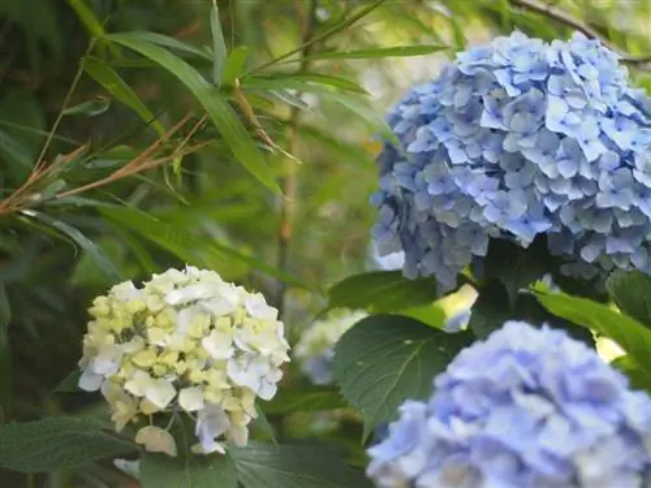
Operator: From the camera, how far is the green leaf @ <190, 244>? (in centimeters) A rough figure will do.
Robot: 100
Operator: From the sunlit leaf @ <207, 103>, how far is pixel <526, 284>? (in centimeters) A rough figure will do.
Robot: 24
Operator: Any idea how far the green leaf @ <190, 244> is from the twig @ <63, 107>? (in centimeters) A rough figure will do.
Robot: 12
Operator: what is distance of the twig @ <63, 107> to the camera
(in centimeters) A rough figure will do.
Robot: 100
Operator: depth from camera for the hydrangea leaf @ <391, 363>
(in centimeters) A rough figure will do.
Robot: 96
